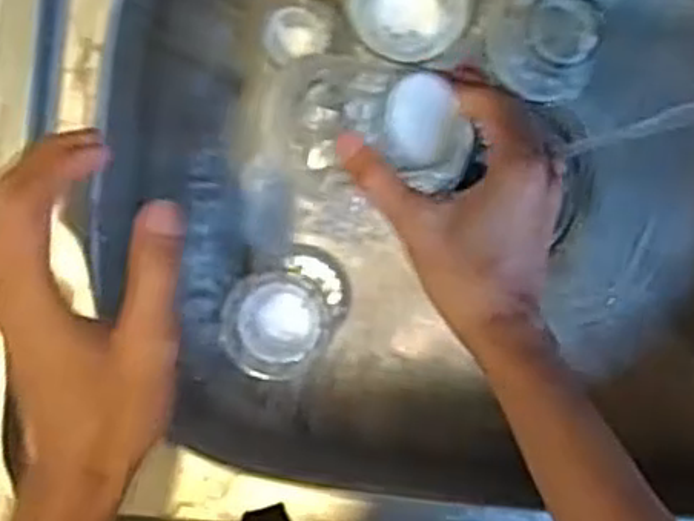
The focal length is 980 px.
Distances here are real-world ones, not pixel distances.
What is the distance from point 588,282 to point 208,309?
258 millimetres

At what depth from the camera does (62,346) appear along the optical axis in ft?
1.32

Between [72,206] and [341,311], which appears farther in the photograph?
[341,311]

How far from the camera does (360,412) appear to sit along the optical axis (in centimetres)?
66.8

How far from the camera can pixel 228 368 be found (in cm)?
65.7

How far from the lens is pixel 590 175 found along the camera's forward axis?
0.66 m

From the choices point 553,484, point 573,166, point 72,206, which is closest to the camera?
point 553,484

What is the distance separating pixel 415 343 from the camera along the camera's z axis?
2.212 feet

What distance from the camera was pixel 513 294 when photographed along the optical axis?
457 millimetres

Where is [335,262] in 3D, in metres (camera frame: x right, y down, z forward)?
(-0.006, 0.002, 0.675)

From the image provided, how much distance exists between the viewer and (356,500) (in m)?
0.56

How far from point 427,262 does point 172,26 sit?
25.1cm

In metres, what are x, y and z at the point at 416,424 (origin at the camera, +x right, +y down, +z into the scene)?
(0.049, 0.113, 0.667)

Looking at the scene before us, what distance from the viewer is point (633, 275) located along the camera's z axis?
2.185ft

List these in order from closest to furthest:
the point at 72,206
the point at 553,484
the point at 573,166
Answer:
1. the point at 553,484
2. the point at 72,206
3. the point at 573,166

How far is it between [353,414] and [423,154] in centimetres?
24.5

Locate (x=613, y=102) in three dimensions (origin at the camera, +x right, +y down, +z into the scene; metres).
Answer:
(0.182, -0.108, 0.658)

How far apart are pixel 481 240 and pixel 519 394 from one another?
0.07 m

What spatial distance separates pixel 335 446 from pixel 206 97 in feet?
0.80

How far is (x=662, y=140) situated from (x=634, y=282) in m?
0.10

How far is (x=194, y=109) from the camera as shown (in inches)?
25.52

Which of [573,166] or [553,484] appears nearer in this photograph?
[553,484]
